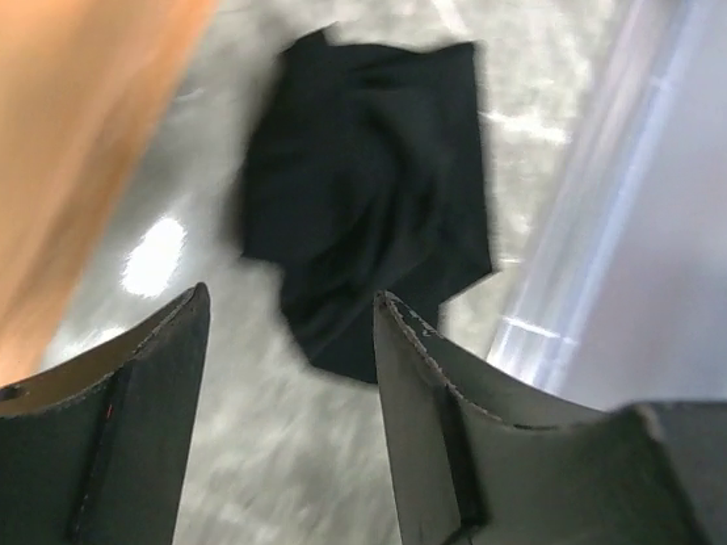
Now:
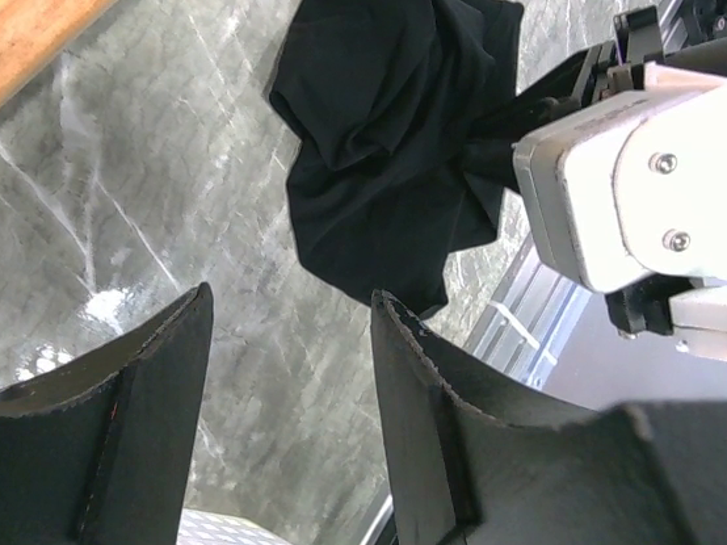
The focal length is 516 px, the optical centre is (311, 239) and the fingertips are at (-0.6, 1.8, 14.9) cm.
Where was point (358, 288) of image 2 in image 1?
[365, 373]
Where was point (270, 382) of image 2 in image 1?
[305, 467]
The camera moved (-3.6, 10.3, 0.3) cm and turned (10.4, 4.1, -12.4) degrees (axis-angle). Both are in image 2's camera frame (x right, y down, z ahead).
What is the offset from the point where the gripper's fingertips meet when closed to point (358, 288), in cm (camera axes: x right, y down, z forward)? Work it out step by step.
In image 1: (365, 373)
Lens distortion: small
With the camera's turn undone = (365, 373) rotated by (-10.4, -4.1, 12.4) degrees = (288, 483)
Disparity in y = 483 - 288 = 195 px
Pixels from centre = 483 - 239 = 244 px
Depth = (focal length * move down - pixels from centre * move ahead) / disparity = (516 * 10.3 - 244 * 0.3) / 195 = (5314.8 - 73.2) / 195 = 5241.6 / 195 = 26.9 cm
Right of the camera = (x - centre x) * depth / focal length = (358 - 311) * 26.9 / 516 = 2.5 cm
Down from the camera = (y - centre y) * depth / focal length = (288 - 239) * 26.9 / 516 = 2.6 cm
Offset = (right, down, depth) - fingertips = (2.5, 2.6, 26.9) - (-0.6, 1.8, 14.9) = (3.1, 0.8, 12.0) cm
Is that point where the fingertips would close? no
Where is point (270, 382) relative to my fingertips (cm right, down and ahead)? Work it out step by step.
In image 1: (305, 467)
Lens distortion: small
With the camera's turn undone = (305, 467) rotated by (-10.4, -4.1, 12.4) degrees = (200, 580)
Disparity in y = 580 - 382 = 198 px
Pixels from centre = 580 - 239 = 341 px
Depth = (focal length * move down - pixels from centre * move ahead) / disparity = (516 * 10.3 - 341 * 0.3) / 198 = (5314.8 - 102.3) / 198 = 5212.5 / 198 = 26.3 cm
Right of the camera = (x - centre x) * depth / focal length = (270 - 311) * 26.3 / 516 = -2.1 cm
Down from the camera = (y - centre y) * depth / focal length = (382 - 239) * 26.3 / 516 = 7.3 cm
Offset = (right, down, depth) - fingertips = (-2.1, 7.3, 26.3) - (-0.6, 1.8, 14.9) = (-1.5, 5.5, 11.4) cm
Is that point where the fingertips would close? no
